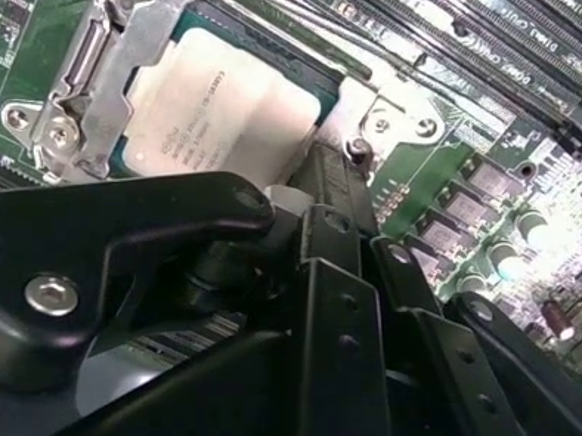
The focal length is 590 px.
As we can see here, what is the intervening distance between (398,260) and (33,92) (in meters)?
0.11

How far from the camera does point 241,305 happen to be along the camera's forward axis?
0.11 meters

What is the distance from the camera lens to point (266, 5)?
142mm

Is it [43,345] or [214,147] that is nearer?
[43,345]

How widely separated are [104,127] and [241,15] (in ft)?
0.15

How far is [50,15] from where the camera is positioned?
0.477 feet

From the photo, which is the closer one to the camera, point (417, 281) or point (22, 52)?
point (417, 281)

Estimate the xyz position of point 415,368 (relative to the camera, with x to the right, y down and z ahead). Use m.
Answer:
(0.020, 0.024, 0.094)

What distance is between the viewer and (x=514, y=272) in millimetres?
172

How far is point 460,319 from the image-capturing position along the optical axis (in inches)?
4.53

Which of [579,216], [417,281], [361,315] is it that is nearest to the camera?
[361,315]

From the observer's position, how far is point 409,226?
0.17m

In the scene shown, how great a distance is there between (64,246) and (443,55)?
10.9 centimetres

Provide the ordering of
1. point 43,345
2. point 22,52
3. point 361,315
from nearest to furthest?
point 43,345, point 361,315, point 22,52

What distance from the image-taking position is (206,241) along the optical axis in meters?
0.10

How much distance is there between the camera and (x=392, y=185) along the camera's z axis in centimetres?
16.8

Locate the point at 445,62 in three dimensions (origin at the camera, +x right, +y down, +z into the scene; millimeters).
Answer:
(40, -40, 150)

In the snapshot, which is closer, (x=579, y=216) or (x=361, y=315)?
(x=361, y=315)

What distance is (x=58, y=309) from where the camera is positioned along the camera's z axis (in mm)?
69

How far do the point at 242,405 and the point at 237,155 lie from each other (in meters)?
0.09

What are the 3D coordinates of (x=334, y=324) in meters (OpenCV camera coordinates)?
(0.006, 0.015, 0.085)

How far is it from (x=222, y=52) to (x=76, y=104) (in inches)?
1.67
